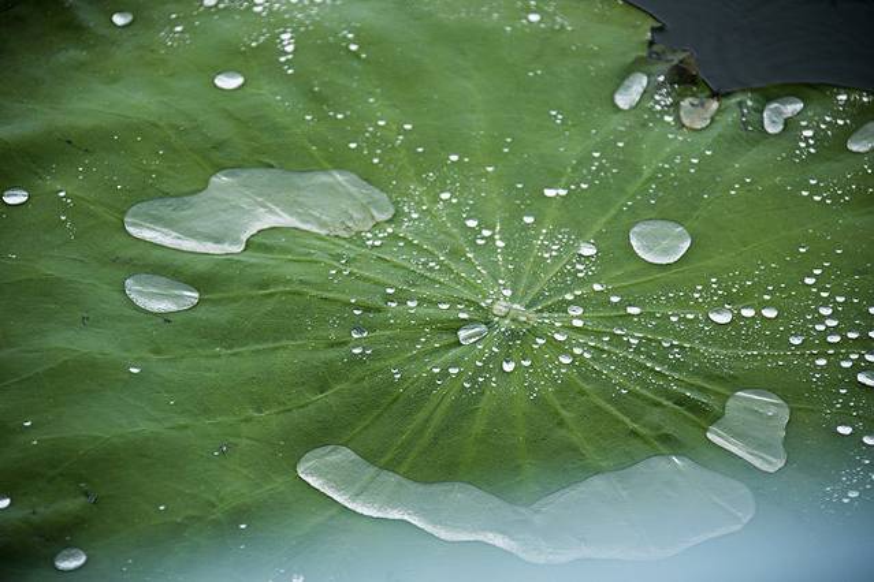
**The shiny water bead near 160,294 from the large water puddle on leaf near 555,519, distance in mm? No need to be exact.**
About 173 millimetres.

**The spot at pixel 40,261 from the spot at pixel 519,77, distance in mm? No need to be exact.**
About 224 millimetres.

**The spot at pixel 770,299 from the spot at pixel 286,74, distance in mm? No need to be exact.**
About 235 millimetres.

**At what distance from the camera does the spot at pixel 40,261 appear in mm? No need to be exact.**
About 648 millimetres.

